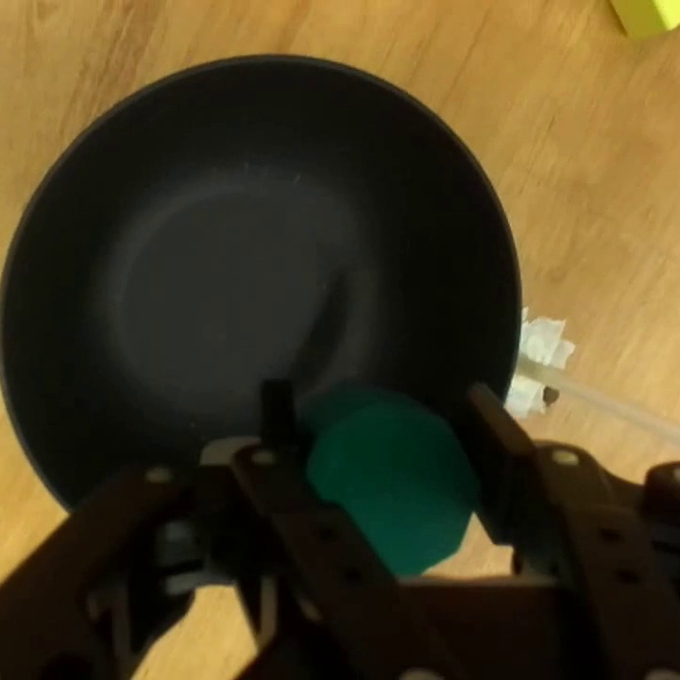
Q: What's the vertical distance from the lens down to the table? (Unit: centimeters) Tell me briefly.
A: The camera is 28 cm above the table.
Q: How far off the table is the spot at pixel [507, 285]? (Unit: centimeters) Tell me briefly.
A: Relative to the table, the height of the spot at pixel [507, 285] is 7 cm.
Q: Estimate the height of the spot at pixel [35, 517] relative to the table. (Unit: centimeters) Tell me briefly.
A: Measured up from the table, the spot at pixel [35, 517] is at 0 cm.
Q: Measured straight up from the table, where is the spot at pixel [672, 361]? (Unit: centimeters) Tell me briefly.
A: Relative to the table, the height of the spot at pixel [672, 361] is 0 cm.
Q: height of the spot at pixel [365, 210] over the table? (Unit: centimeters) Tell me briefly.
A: Relative to the table, the height of the spot at pixel [365, 210] is 2 cm.
